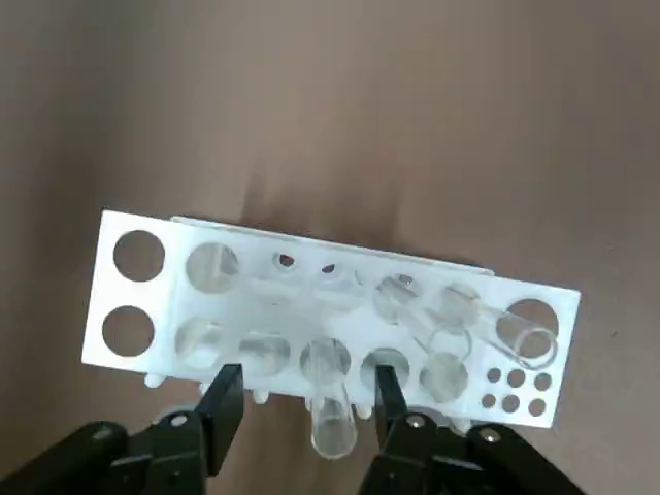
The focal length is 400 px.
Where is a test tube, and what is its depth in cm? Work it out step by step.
Location: (333, 423)
Edges: (309, 400), (348, 397)
Size in the image = sqrt((348 - 309)^2 + (400 - 397)^2) = 39 px
Real size ≈ 1.5 cm
Depth = focal length * real size / size in the image = 400 * 1.5 / 39 = 15.4 cm
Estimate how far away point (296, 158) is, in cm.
26.8
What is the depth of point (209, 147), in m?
0.26
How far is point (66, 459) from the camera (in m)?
0.09
